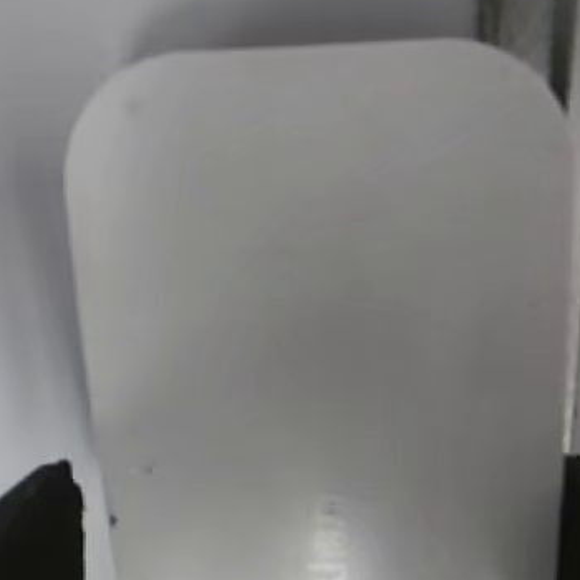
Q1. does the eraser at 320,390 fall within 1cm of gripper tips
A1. no

